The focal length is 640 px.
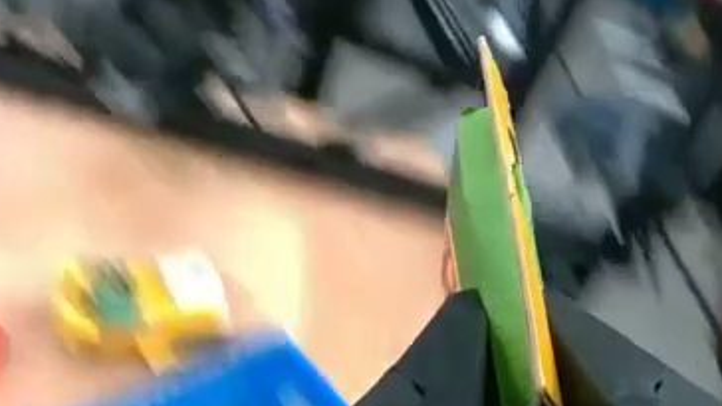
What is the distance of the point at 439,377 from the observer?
0.241ft

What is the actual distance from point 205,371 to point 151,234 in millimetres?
374

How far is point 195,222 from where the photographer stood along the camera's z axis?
65.5 centimetres

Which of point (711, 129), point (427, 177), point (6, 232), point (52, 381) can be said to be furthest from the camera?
point (427, 177)

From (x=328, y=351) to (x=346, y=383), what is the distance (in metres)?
0.035

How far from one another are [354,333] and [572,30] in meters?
0.397

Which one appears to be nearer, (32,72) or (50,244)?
(50,244)

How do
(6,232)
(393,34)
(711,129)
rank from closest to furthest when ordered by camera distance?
(6,232) → (711,129) → (393,34)

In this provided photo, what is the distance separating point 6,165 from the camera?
63.1cm

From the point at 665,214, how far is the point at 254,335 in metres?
0.554

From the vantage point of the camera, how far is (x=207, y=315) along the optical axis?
533mm

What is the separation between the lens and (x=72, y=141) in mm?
688

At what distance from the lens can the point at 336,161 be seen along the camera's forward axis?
0.799 metres

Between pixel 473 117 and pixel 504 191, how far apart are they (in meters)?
0.022

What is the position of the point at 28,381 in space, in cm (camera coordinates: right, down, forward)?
(-22.4, 12.2, 47.0)

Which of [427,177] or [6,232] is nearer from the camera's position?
[6,232]

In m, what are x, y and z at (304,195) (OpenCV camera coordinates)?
(-0.062, -0.009, 0.756)

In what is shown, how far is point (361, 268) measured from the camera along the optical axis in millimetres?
686

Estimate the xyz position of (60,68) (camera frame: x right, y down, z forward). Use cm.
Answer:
(-33.0, -15.0, 76.1)

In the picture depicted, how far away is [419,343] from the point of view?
0.273 feet

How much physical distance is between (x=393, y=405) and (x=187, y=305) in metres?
0.485

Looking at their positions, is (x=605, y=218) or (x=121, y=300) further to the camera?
(x=605, y=218)

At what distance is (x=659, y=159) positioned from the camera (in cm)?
78.0
